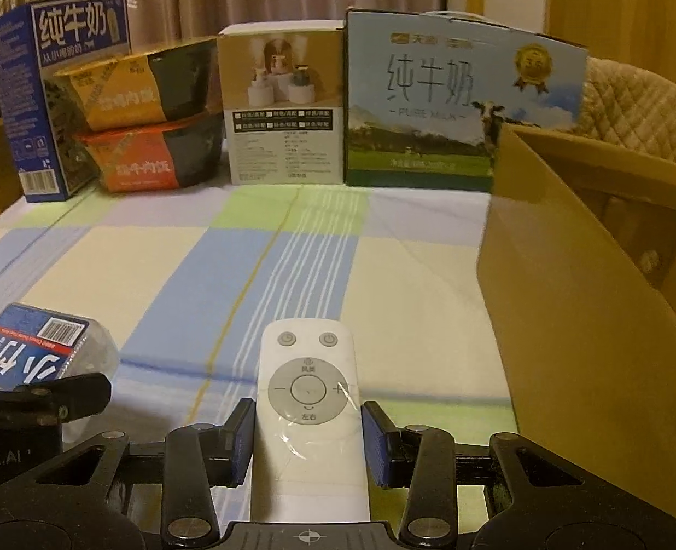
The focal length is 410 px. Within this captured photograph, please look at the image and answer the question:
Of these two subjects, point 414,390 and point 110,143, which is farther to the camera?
point 110,143

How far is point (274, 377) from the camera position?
0.14m

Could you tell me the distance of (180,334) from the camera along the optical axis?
0.27 metres

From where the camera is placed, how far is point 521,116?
1.300 ft

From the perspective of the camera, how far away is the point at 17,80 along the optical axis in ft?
1.13

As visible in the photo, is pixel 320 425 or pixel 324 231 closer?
pixel 320 425

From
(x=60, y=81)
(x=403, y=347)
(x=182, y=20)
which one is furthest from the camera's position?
(x=182, y=20)

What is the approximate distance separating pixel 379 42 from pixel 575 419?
36.5 cm

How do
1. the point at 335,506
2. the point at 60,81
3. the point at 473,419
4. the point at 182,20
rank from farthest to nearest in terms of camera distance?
the point at 182,20, the point at 60,81, the point at 473,419, the point at 335,506

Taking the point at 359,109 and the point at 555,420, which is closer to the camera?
the point at 555,420

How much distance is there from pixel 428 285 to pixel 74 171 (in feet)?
1.54

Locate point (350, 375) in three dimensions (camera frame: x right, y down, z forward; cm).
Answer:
(0.5, 3.6, 14.4)

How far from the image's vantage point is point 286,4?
1.13 m

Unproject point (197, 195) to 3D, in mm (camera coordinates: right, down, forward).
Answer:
(-157, -92, 439)

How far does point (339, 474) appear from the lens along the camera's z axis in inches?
4.57

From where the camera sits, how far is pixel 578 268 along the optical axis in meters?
0.15

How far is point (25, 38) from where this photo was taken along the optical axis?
0.31m

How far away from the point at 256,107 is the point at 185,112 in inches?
3.18

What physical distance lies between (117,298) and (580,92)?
0.51m

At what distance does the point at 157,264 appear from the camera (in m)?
0.33

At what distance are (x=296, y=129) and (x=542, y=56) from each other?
0.933ft

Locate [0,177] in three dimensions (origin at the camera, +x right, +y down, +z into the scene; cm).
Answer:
(-90.2, -29.2, 80.7)

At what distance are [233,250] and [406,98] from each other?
0.765 feet
